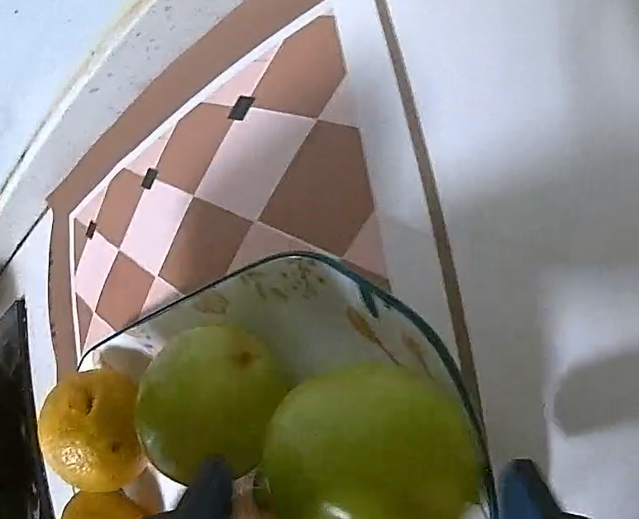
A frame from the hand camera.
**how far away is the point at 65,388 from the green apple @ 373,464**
About 18.2 cm.

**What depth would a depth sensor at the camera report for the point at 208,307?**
The point at 208,307 sits about 19.5 cm away.

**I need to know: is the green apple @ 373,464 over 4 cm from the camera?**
yes

